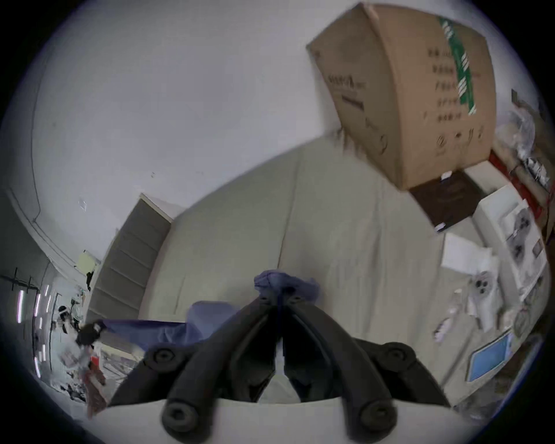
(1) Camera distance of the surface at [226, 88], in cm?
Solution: ~62.8cm
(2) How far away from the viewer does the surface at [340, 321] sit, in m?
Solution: ~0.297m
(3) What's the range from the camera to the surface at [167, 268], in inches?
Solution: ~32.0in
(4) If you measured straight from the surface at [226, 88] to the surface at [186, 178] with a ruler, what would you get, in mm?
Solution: ~671mm
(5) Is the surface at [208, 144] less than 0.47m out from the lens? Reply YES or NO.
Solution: NO
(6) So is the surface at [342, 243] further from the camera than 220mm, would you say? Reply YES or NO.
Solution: YES
